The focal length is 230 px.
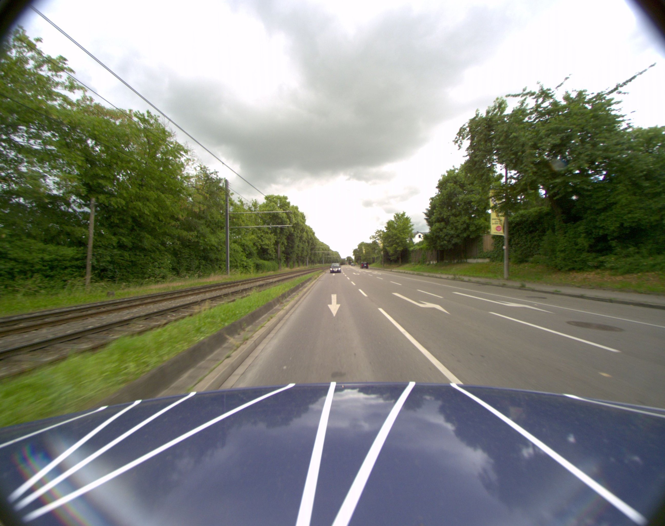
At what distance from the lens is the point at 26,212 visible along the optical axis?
1241 centimetres

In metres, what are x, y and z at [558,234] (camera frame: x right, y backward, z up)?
(14.54, -15.11, 1.99)

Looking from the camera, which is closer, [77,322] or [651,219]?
[77,322]

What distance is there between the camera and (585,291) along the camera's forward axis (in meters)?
11.4

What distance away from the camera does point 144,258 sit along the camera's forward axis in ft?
56.2

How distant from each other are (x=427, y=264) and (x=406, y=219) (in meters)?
17.8

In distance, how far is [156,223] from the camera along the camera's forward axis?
1643 centimetres

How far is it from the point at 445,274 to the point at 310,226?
57803mm

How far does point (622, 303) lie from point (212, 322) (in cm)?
1369

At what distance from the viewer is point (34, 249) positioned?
10.7m

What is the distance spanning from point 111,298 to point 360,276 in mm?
19623

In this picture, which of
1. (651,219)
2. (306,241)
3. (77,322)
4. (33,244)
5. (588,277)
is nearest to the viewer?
(77,322)

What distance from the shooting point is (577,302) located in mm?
9137

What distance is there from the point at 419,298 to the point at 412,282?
8.29 metres

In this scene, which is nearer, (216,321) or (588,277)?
(216,321)

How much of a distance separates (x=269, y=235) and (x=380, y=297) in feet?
110

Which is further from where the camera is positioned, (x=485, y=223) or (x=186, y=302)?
(x=485, y=223)

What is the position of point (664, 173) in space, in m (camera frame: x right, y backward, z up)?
(15.86, -11.21, 4.40)

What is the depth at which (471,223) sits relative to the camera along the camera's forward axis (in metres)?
25.9

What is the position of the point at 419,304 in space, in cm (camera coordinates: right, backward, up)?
(314, -858, -144)

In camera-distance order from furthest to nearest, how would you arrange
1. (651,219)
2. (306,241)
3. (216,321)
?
(306,241) > (651,219) > (216,321)

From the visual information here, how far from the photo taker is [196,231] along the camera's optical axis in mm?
21991

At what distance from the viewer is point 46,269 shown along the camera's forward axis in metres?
11.1
